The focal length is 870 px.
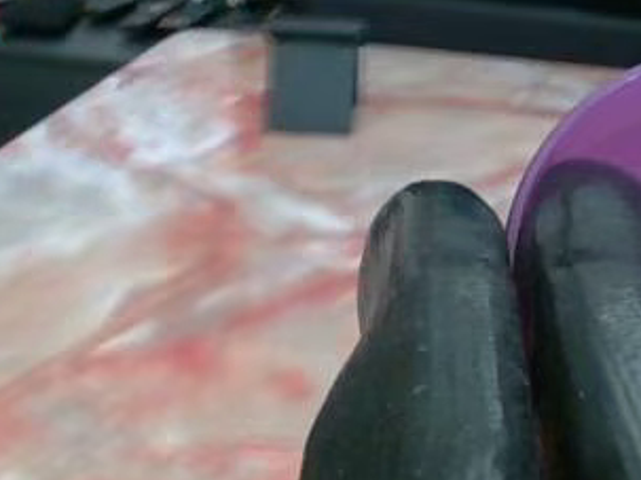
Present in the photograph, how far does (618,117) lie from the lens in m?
0.108

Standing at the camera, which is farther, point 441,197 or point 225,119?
point 225,119

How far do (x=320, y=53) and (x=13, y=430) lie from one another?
333 millimetres

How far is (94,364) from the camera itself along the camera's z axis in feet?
1.227

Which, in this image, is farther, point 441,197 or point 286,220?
point 286,220

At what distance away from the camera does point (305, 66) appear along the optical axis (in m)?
0.585

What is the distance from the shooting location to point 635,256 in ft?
0.256

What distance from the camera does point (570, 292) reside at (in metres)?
0.074

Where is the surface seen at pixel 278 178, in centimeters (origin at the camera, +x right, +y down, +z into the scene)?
(-2.6, -3.8, 53.1)

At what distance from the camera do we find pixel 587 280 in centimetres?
7.5

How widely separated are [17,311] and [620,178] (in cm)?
35.9

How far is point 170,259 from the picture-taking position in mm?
447

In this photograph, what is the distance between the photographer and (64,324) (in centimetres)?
39.9

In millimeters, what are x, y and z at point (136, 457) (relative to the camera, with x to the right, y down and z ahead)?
(-65, 78, 325)

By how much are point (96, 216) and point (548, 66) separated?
1.440 ft

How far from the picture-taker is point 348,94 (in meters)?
0.586

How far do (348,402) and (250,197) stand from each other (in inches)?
17.44

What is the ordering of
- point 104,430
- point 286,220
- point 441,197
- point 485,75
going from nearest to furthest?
point 441,197 < point 104,430 < point 286,220 < point 485,75

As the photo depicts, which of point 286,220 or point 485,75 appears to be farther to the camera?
point 485,75

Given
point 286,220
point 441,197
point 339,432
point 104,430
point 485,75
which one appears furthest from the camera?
point 485,75

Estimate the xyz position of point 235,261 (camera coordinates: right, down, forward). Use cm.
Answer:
(-4.2, 1.0, 44.5)

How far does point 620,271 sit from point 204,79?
2.108 feet

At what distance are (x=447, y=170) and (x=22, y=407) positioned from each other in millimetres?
294
